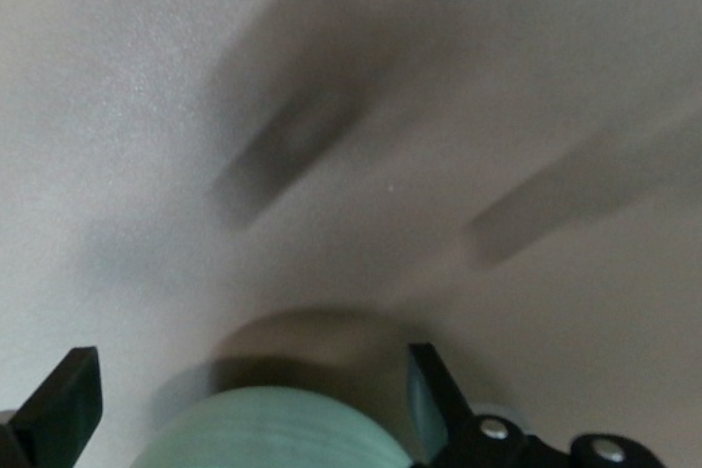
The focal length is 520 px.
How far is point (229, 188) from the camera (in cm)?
17.9
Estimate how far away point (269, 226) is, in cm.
18.4
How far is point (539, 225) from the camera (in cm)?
16.5
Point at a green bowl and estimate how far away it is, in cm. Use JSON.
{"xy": [257, 435], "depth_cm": 18.7}
